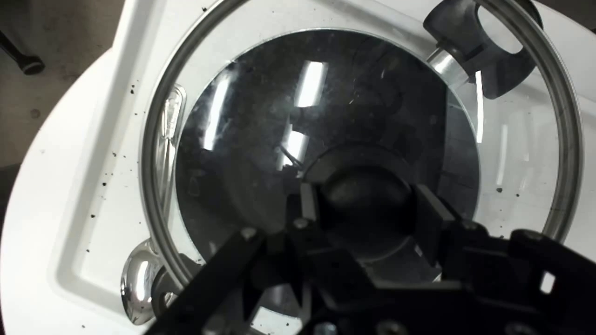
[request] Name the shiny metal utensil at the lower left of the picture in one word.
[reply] Spoon
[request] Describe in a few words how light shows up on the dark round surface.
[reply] Bright, glaring reflections
[request] Range to point column 403, row 152? Measure in centimetres.
[reply] 20.3cm, roughly.
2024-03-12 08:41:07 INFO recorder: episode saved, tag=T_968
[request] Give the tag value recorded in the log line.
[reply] The tag value in the log line is T_968.
[request] What's the distance to the dark central knob located at column 365, row 200 from the camera position? Measure in centimetres.
[reply] Around 15.1cm.
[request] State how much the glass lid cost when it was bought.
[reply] I can't tell what the lid cost from a photo.
